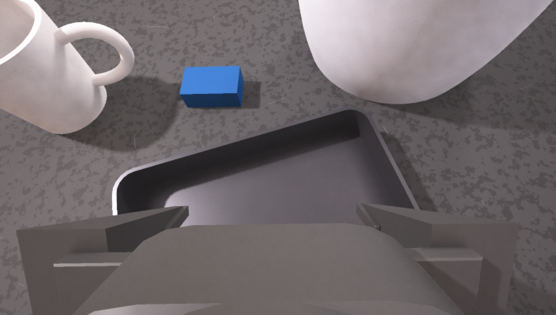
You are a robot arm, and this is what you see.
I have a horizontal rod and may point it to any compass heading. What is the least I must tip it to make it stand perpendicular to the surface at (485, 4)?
0 deg
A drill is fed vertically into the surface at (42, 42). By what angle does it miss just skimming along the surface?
2 deg
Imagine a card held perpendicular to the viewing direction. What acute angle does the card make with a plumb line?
65 deg
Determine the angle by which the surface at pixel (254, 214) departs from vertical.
90 deg
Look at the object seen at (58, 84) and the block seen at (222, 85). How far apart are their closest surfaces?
3.9 cm
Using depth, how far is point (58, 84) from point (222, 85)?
11.6 cm
